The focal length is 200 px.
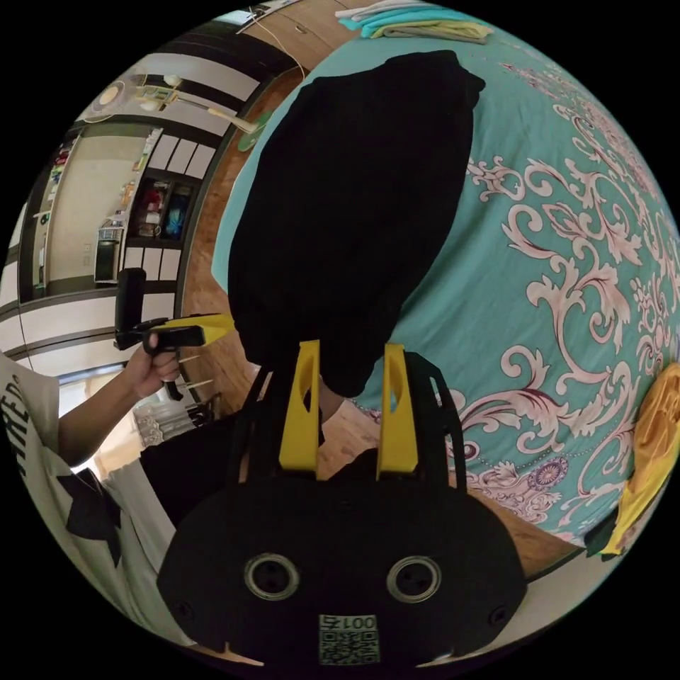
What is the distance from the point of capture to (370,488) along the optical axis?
0.048 m

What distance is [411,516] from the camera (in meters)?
0.040
